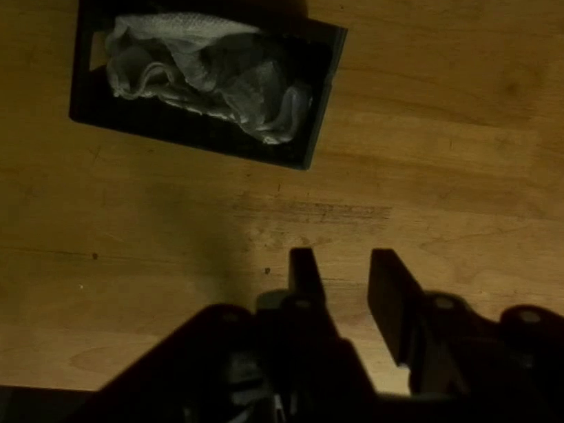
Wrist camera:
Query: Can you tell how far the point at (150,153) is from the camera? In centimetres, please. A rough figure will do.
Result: The camera is 41 cm from the point at (150,153).
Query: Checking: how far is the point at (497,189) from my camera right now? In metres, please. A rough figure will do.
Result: About 0.45 m.
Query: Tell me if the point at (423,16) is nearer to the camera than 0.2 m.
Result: No.
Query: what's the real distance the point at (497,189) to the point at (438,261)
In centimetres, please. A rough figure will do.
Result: Close to 8 cm.
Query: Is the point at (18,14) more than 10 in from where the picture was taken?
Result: Yes.
